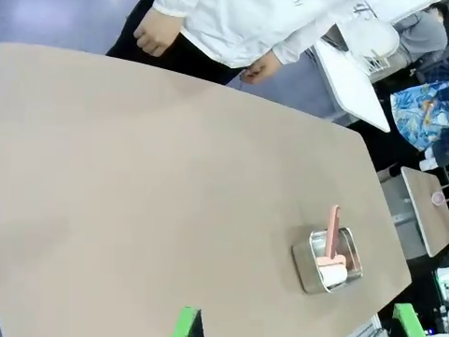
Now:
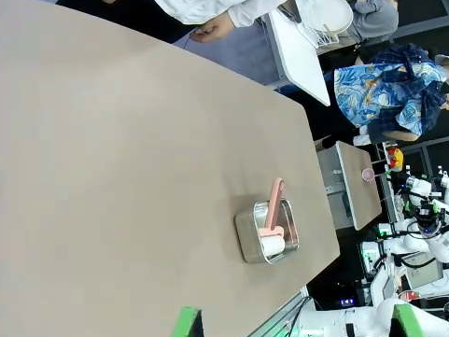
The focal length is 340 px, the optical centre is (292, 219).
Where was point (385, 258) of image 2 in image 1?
out of view
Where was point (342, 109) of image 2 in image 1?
[403, 134]
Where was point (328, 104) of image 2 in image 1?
[387, 130]
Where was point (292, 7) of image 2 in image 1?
[337, 36]
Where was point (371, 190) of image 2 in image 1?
[443, 215]
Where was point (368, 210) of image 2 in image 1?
[441, 235]
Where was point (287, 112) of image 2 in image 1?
[344, 141]
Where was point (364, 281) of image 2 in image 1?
[442, 309]
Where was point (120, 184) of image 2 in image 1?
[168, 219]
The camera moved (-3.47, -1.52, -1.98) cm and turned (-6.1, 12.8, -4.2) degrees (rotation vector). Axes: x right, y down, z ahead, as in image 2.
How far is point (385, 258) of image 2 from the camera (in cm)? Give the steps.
Same point in image 1: out of view, so can't triangulate
Depth by eye: about 235.0 cm
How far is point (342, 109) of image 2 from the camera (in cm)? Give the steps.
Same point in image 1: (403, 134)
Lens distortion: too large to triangulate
Depth by eye: about 193.8 cm
